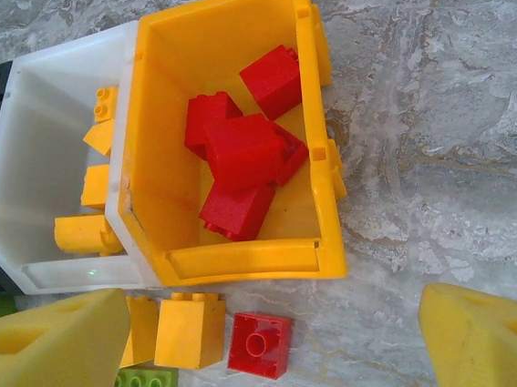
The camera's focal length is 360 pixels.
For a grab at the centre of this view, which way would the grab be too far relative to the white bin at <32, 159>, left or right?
right

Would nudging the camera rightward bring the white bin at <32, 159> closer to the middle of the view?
no

